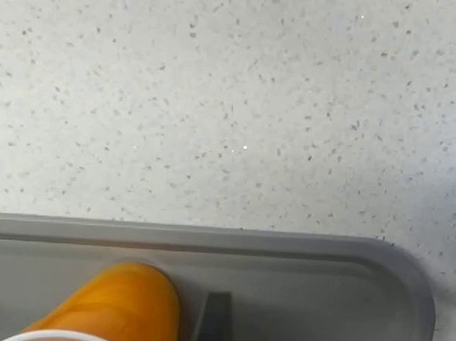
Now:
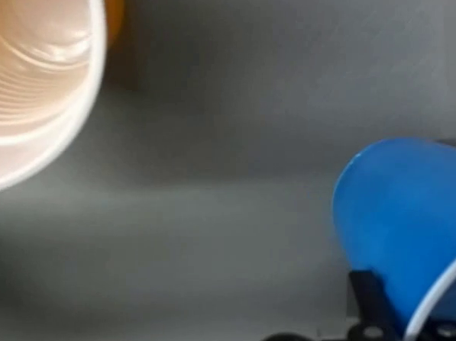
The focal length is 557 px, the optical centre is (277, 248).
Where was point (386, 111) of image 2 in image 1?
out of view
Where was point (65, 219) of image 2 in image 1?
out of view
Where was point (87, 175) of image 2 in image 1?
out of view
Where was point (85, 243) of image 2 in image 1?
out of view
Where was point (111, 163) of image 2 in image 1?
out of view
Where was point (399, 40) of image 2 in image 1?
out of view
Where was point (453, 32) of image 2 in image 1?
out of view
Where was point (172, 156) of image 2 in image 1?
out of view
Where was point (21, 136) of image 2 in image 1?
out of view
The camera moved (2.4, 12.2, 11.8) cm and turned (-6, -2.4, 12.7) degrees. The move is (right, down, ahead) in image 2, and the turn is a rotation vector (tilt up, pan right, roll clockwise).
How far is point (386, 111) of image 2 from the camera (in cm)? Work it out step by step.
Match in image 1: out of view, so can't triangulate
Depth ≈ 26.6 cm
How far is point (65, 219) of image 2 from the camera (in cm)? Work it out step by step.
Match in image 1: out of view, so can't triangulate
Depth ≈ 28.1 cm
